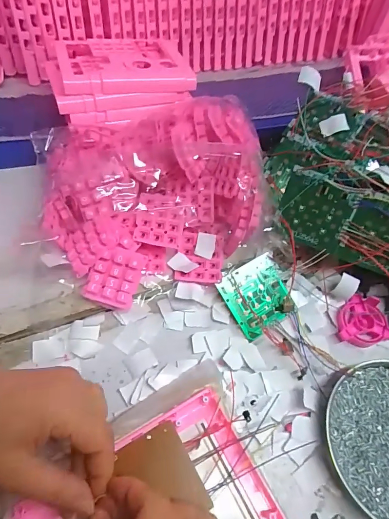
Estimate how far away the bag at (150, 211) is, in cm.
37.7
